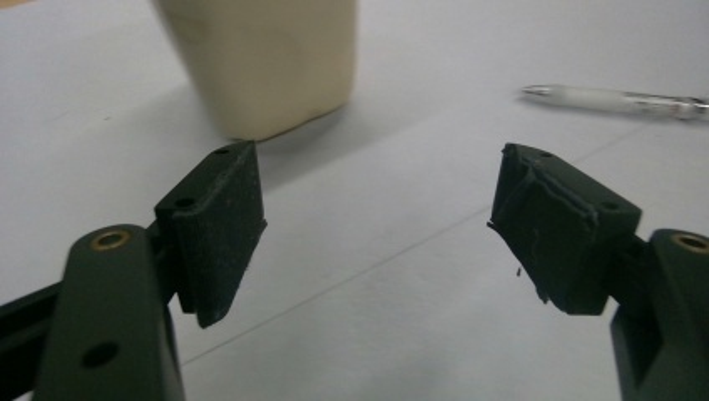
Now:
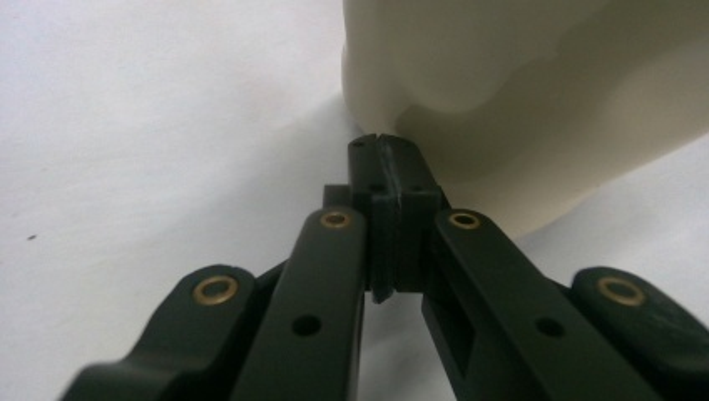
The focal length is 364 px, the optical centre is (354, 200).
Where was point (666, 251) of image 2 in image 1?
[460, 111]
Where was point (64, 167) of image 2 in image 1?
[122, 90]
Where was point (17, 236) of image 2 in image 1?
[98, 120]
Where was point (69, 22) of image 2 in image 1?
[124, 26]
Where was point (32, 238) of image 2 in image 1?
[106, 120]
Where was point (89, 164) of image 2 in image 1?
[135, 88]
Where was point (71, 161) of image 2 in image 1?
[125, 87]
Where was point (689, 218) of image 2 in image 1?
[477, 95]
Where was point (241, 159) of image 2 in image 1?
hidden
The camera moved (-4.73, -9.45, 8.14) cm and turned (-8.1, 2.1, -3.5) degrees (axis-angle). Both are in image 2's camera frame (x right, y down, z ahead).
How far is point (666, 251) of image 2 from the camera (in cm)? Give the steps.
Same point in image 1: (460, 111)
Lens distortion: small
Corrected for the turn = (460, 111) rotated by (8.1, -2.1, 3.5) degrees = (457, 62)
Shift in x = 457 - 666 = -209 px
Pixels from centre = 457 - 354 = 103 px
Depth = (focal length * move right - pixels from centre * move ahead) / shift = (364 * (-4.73) - 103 * 8.14) / (-209) = (-1721.72 - 838.42) / (-209) = -2560.14 / (-209) = 12.2 cm
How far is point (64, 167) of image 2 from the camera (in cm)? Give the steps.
Same point in image 1: (122, 90)
Lens distortion: small
Corrected for the turn = (122, 90) rotated by (8.1, -2.1, 3.5) degrees = (98, 11)
Shift in y = 11 - 167 = -156 px
Pixels from centre = 11 - 200 = -189 px
Depth = (focal length * move down - pixels from centre * move ahead) / shift = (364 * (-9.45) - (-189) * 8.14) / (-156) = (-3439.8 - (-1538.46)) / (-156) = -1901.34 / (-156) = 12.2 cm
